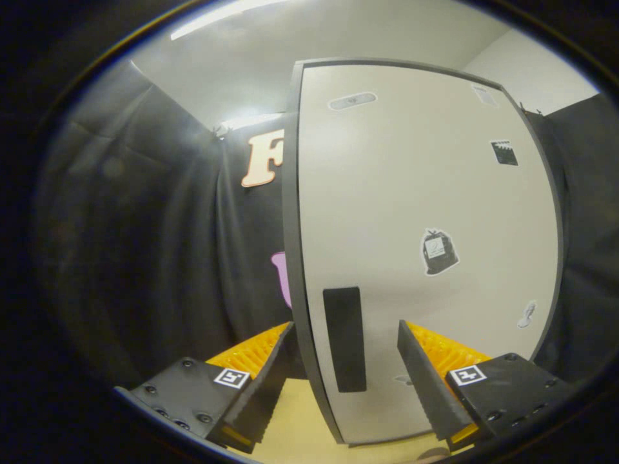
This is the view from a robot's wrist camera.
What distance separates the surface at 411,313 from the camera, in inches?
Depth: 6.7 in.
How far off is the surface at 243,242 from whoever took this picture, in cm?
81.3 cm, roughly.
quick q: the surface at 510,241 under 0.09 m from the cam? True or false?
False
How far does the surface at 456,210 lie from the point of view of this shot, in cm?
It's about 17.1 cm away.
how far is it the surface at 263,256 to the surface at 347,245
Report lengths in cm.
Around 63.4 cm.
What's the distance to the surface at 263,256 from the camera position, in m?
About 0.779 m from the camera.
